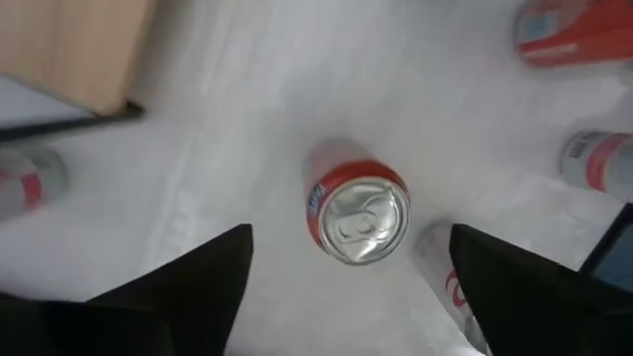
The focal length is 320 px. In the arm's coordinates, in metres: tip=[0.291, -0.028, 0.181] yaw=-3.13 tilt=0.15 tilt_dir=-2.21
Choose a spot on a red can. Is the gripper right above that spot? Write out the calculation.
Red can: pixel (357, 214)
Where the gripper would land: (327, 190)
Gap right in the picture ≈ 0.015 m
Gap up in the picture ≈ -0.011 m
Picture right, in the arm's axes = (cos(yaw), sin(yaw)) = (cos(-3.13), sin(-3.13)) = (-1.000, -0.012)
Picture up, in the arm's axes = (-sin(yaw), cos(yaw)) = (0.012, -1.000)
Move = gap right × picture right + gap up × picture up = 0.015 × (-1.000, -0.012) + (-0.011) × (0.012, -1.000) = (-0.015, 0.011) m
Goal = tip + move = (0.291, -0.028) + (-0.015, 0.011) = (0.276, -0.017) m
Distance to move = √((-0.015)² + 0.011²) = 0.019 m
Lined up (within 0.02 m)? 0.019 < 0.02, so yes
